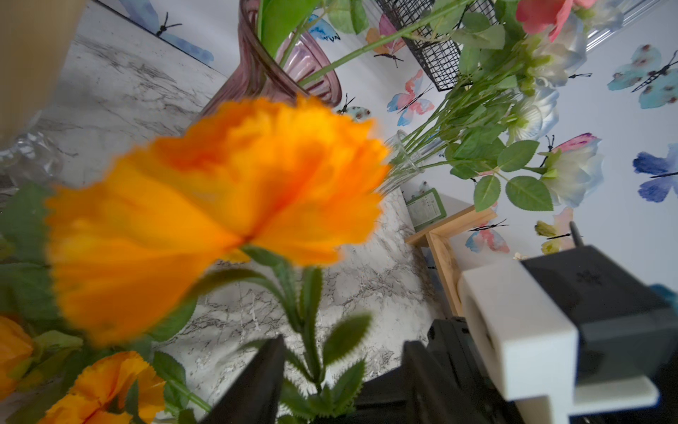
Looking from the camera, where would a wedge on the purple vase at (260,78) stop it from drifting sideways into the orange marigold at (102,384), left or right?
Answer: left
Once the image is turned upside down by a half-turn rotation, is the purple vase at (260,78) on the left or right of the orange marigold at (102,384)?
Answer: left
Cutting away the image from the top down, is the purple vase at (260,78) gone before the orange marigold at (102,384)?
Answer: yes
